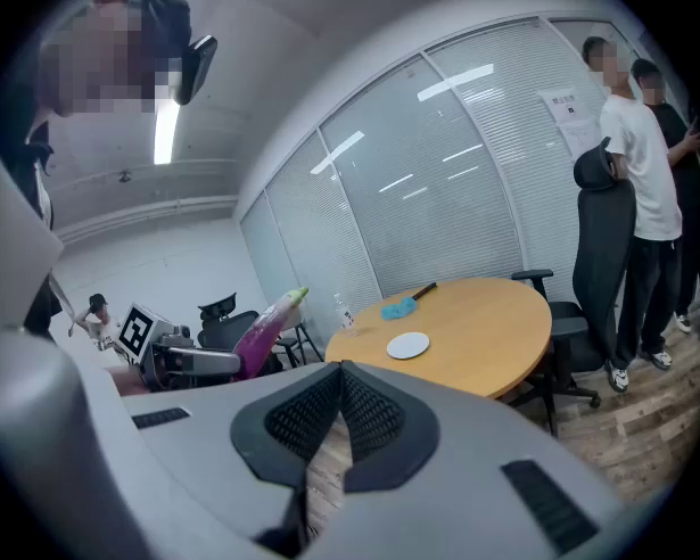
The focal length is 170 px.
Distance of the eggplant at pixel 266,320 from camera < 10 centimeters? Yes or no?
No
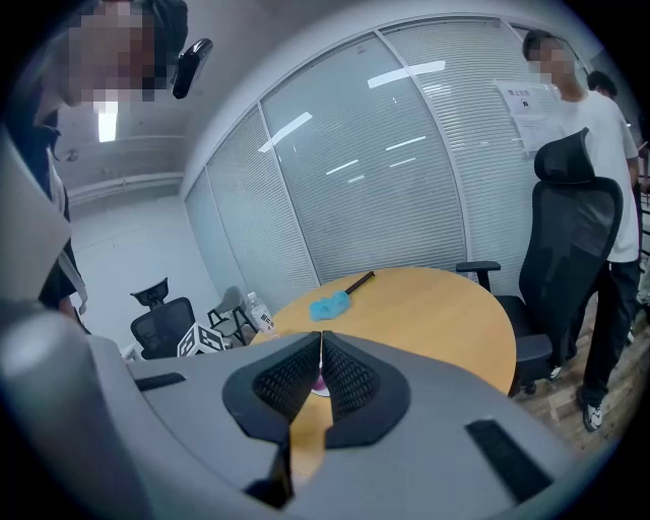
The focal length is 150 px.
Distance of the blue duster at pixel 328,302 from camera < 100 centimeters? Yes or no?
Yes
